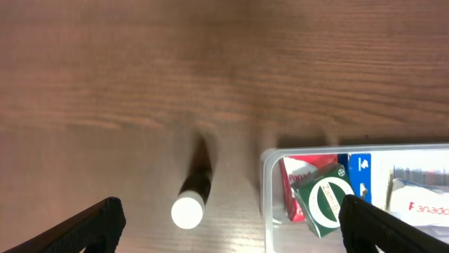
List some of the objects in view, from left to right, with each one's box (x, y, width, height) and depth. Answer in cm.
- black bottle white cap: [171, 190, 34, 39], 21.0 cm
- clear plastic bin: [260, 144, 189, 109], 32.4 cm
- red box: [279, 155, 58, 67], 28.6 cm
- green box: [292, 164, 62, 74], 25.7 cm
- blue box: [347, 153, 25, 50], 29.5 cm
- white medicine packet: [388, 179, 61, 48], 27.0 cm

